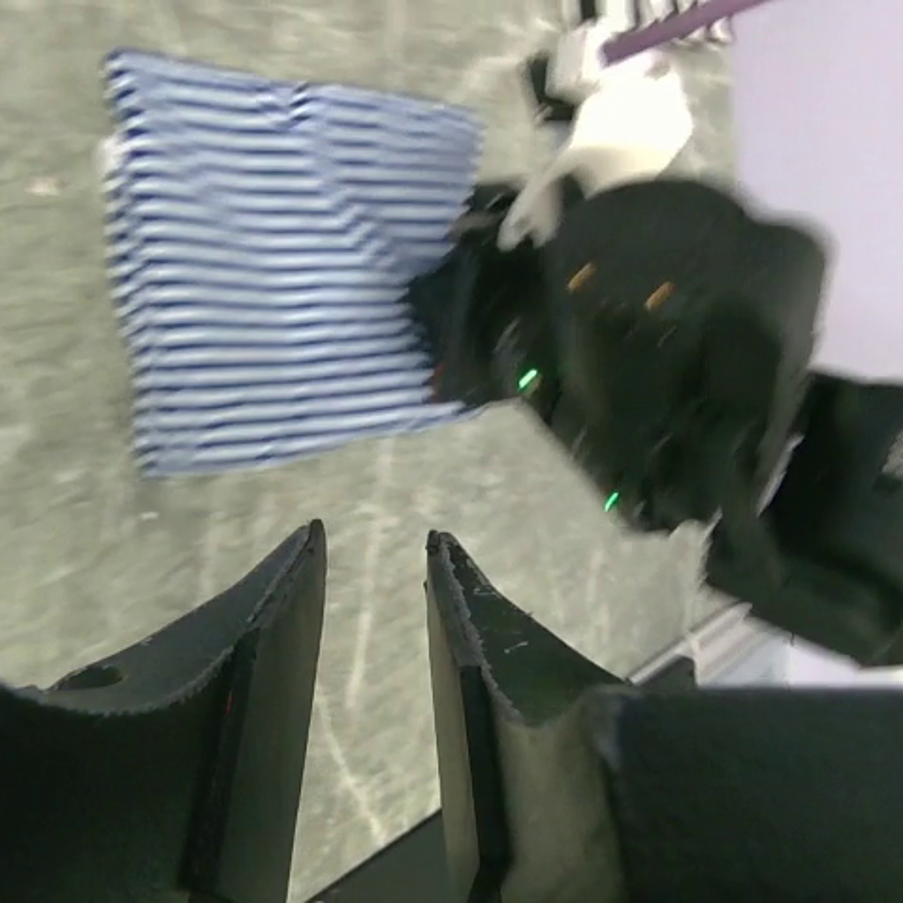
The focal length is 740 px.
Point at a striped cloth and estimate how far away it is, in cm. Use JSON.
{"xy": [279, 207], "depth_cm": 39.6}
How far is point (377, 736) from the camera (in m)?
0.462
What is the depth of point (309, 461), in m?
0.419
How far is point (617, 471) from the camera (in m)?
0.247
